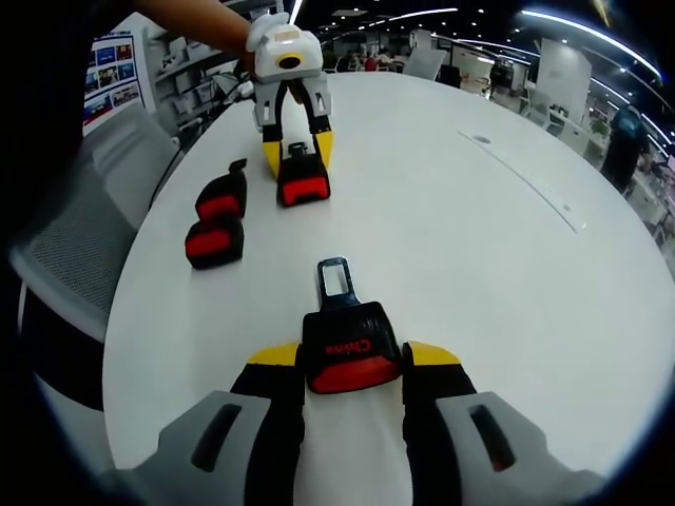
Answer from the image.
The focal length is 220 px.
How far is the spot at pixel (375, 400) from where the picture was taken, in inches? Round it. About 4 in from the camera.
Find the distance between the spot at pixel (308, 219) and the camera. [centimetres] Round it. About 20 cm from the camera.
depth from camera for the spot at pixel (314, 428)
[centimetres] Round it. The depth is 9 cm.
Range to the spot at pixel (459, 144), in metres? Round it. I'd say 0.32 m.
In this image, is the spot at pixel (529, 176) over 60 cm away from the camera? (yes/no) No
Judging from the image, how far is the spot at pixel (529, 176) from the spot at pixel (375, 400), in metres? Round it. Looks like 0.39 m.
